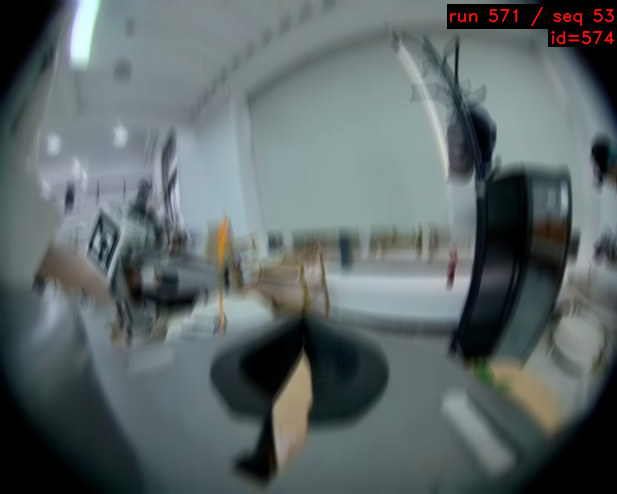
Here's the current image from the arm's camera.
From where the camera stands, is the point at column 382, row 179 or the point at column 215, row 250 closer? The point at column 382, row 179.
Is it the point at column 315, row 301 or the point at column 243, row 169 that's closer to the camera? The point at column 315, row 301.
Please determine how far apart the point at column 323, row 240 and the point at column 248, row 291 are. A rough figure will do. 0.81 m.
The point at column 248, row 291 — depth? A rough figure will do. 1.05 m.
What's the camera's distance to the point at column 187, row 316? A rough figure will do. 0.83 m.
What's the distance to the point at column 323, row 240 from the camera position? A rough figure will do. 1.40 m.
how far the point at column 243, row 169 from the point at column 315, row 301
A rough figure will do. 1.48 m.
